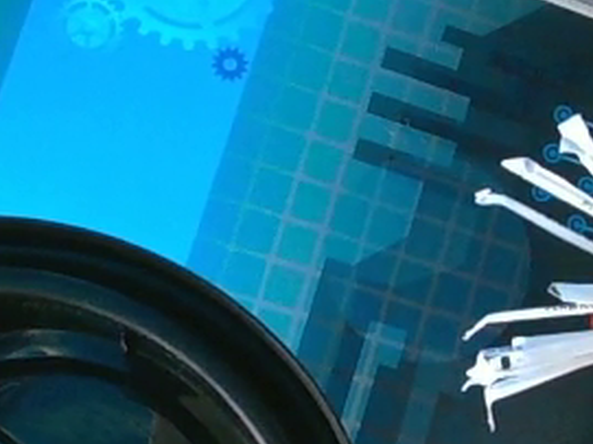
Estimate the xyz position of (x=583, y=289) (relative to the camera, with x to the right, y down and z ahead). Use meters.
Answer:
(0.207, 0.049, 0.607)

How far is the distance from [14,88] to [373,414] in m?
0.405

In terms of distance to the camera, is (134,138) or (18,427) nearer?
(18,427)

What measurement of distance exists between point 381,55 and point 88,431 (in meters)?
0.687

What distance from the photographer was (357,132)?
0.753m

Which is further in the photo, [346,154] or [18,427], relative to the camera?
[346,154]

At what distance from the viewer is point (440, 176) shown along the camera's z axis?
753mm

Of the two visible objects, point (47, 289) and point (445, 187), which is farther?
point (445, 187)

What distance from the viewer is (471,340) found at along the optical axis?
0.733 meters

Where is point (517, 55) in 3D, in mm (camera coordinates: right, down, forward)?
(200, -149, 774)

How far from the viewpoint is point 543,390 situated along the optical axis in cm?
73.1

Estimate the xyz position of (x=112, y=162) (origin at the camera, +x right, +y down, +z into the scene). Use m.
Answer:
(-0.153, -0.048, 0.731)

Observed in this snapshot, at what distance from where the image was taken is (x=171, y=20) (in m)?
0.752

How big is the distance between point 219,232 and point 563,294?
0.938ft

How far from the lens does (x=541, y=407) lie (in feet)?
2.391

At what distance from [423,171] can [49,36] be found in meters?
0.337

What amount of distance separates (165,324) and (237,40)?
683 mm

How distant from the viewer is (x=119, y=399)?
0.352ft

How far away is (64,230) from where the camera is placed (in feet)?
0.315

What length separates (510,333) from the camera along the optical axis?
2.422 feet

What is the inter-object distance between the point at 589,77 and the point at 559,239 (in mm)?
153
